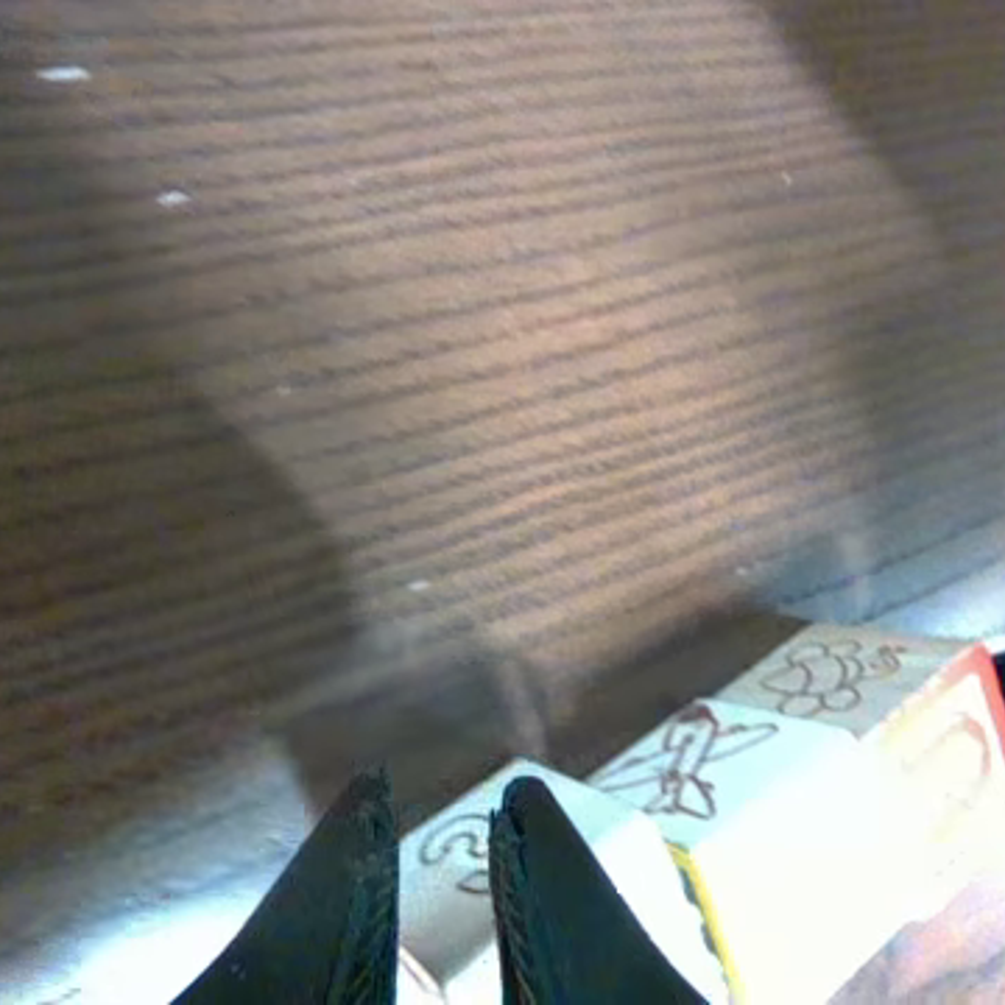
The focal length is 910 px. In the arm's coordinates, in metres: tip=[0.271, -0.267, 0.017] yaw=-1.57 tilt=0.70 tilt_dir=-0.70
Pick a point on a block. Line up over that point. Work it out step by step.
Block: pixel (763, 794)
Going straight down, the gripper lands at: (342, 771)
Gap right in the picture ≈ 0.046 m
Gap up in the picture ≈ -0.001 m
Picture right, in the arm's axes = (cos(yaw), sin(yaw)) = (cos(-1.57), sin(-1.57)) = (0.001, -1.000)
Picture up, in the arm's axes = (-sin(yaw), cos(yaw)) = (1.000, 0.001)
Move = gap right · picture right + gap up · picture up = 0.046 · (0.001, -1.000) + (-0.001) · (1.000, 0.001) = (-0.001, -0.046) m
New position = tip + move = (0.271, -0.267) + (-0.001, -0.046) = (0.270, -0.313) m
Distance to move = √((-0.001)² + (-0.046)²) = 0.046 m
Lined up before moving (within 0.02 m)? 0.046 ≥ 0.02, so no
